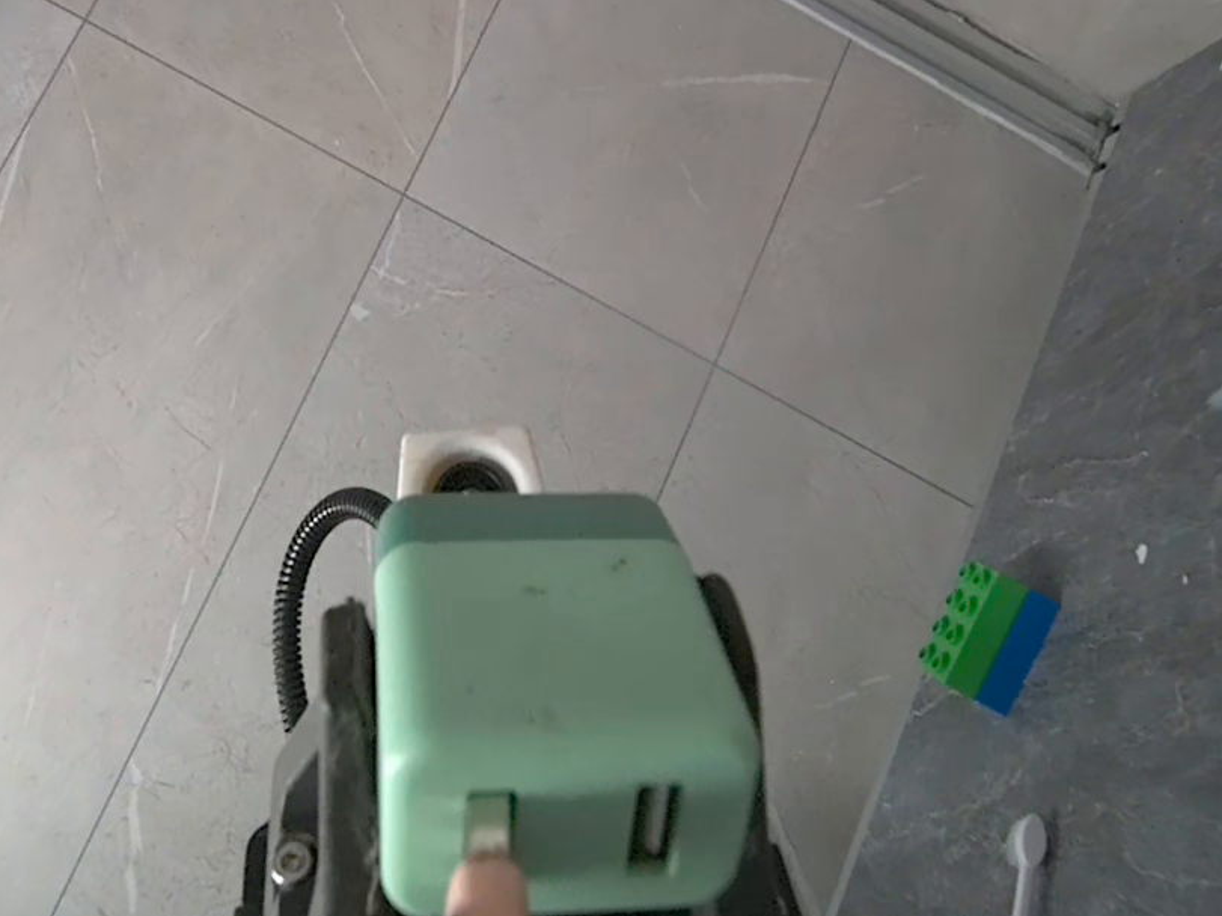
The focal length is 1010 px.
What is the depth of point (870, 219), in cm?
76.0
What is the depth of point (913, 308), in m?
0.75
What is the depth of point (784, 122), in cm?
76.3
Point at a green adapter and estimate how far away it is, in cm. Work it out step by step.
Position in the image: (553, 669)
Edge pixels: (378, 708), (742, 700)
Span in the image = sqrt((742 - 378)^2 + (708 - 700)^2) = 364 px
Real span ≈ 3.9 cm
Distance = focal length * real span / span in the image = 1010 * 3.9 / 364 = 10.8 cm
